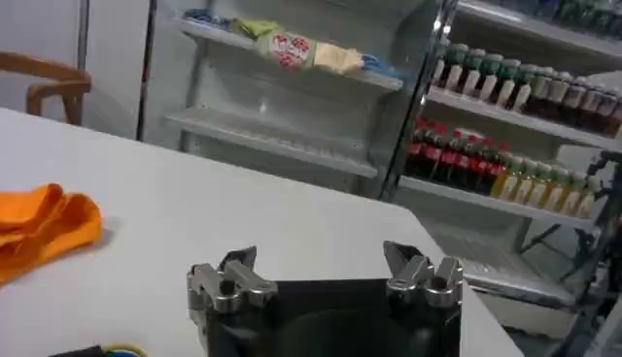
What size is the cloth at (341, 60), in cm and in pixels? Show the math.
True size ≈ 18.1 cm
Opposite edges: (315, 55), (363, 65)
Size in the image = √((363 − 315)² + (65 − 55)²) = 49 px
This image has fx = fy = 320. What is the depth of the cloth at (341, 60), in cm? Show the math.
Distance = focal length × true size ÷ size in the image = 320 × 18.1 ÷ 49 = 118.2 cm
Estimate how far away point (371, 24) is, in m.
1.51
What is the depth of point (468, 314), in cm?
39.7
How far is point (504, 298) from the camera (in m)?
1.42
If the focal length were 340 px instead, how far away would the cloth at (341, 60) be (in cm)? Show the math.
Distance = focal length × true size ÷ size in the image = 340 × 18.1 ÷ 49 = 125.6 cm
